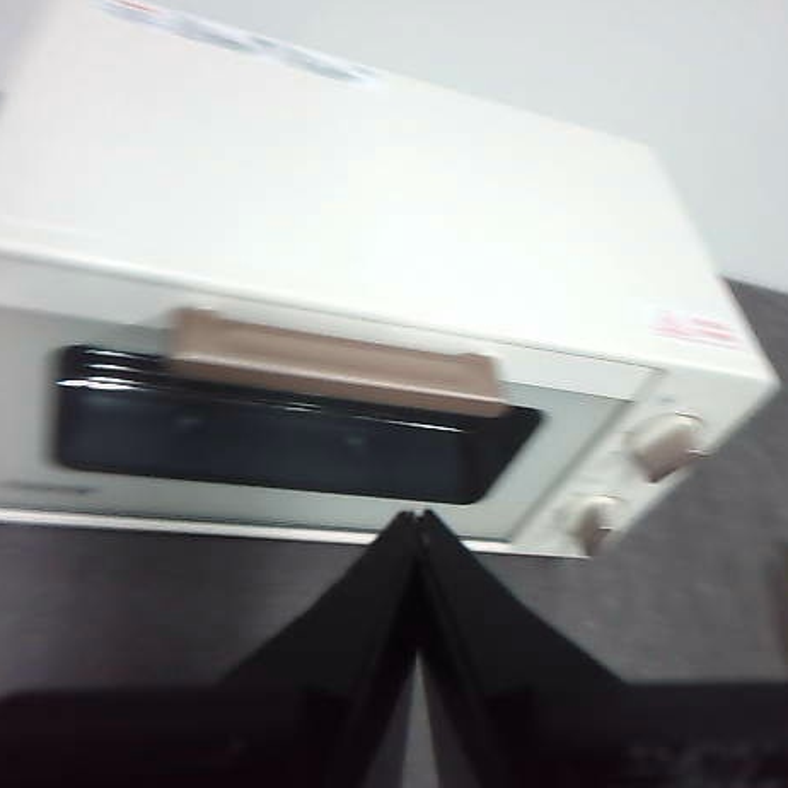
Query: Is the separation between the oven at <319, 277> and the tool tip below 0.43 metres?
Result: yes
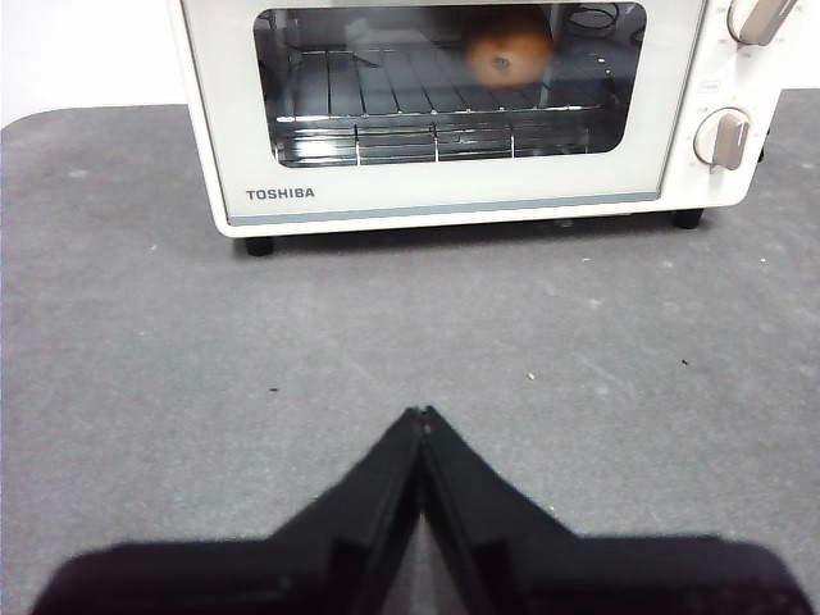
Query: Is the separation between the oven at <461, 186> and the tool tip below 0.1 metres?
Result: no
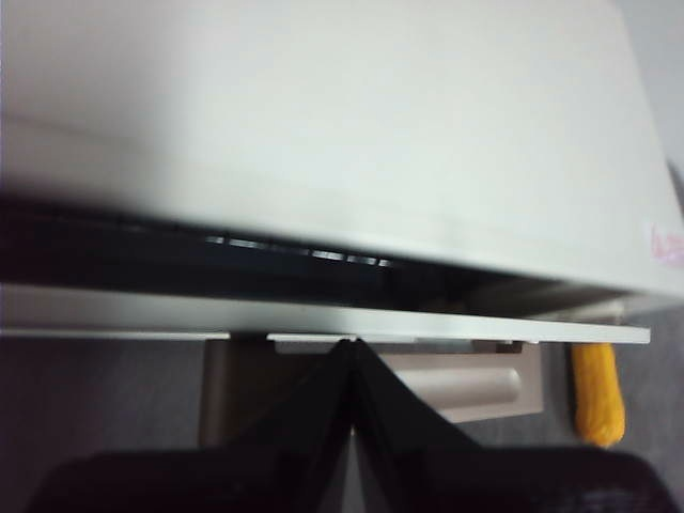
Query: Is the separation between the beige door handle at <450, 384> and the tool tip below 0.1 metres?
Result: yes
